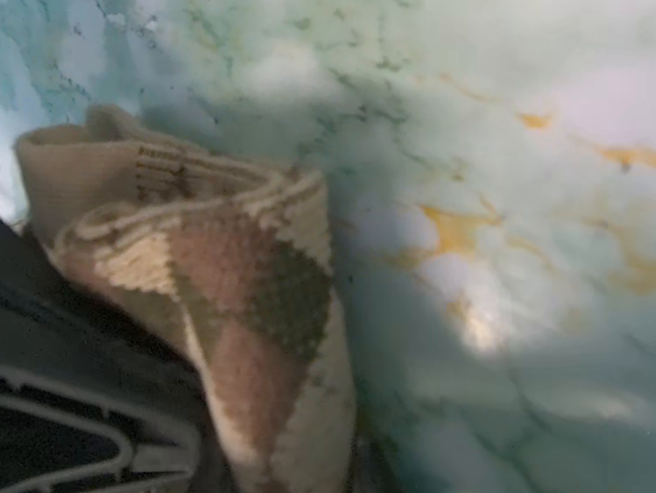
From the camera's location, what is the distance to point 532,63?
0.07 m

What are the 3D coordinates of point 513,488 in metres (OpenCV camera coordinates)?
(0.024, 0.029, 0.087)

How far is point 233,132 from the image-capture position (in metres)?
0.12

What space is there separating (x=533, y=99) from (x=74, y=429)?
0.09m

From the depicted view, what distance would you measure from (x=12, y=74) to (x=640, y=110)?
20.2 centimetres

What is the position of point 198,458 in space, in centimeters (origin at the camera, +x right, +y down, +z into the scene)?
(-2.1, 3.0, 9.9)

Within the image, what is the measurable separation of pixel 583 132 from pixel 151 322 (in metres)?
0.07

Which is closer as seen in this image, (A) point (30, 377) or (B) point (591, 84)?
(B) point (591, 84)

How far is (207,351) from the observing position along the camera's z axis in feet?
0.28

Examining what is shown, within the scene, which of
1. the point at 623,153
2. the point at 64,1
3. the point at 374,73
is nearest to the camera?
the point at 623,153

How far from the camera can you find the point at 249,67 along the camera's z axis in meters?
0.11

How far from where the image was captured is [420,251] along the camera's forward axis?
0.09 metres

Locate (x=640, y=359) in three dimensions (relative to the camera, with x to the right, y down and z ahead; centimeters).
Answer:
(3.5, 1.1, 7.2)

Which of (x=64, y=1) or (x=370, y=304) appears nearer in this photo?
(x=370, y=304)

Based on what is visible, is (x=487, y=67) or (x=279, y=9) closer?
(x=487, y=67)

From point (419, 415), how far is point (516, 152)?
4.1cm

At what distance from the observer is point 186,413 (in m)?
0.10

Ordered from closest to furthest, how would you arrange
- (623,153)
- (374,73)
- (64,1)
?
1. (623,153)
2. (374,73)
3. (64,1)

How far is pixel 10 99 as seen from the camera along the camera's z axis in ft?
0.66

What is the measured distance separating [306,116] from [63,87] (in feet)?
0.34

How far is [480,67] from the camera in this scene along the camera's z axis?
3.03 inches

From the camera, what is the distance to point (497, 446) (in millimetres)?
87
